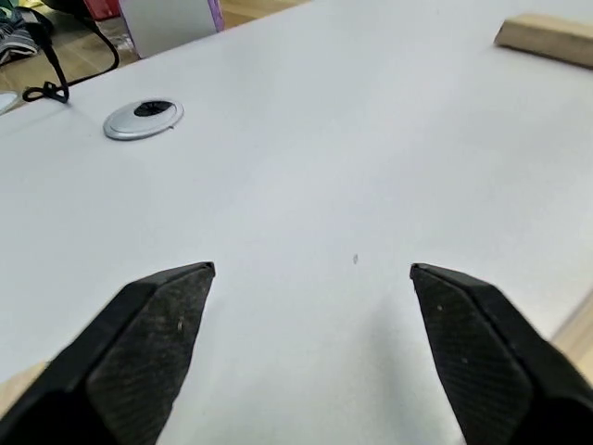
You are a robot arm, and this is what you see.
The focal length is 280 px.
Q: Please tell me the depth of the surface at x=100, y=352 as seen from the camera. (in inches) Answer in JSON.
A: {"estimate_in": 2.1}
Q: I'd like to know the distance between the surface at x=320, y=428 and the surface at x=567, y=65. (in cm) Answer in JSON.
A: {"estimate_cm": 32.7}
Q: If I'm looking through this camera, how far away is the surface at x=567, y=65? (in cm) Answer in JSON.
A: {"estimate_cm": 22.7}
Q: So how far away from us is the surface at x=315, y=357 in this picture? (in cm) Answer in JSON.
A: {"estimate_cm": 10.8}
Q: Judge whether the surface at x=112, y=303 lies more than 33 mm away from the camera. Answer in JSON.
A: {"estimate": true}
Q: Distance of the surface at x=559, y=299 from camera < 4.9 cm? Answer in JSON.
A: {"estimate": false}
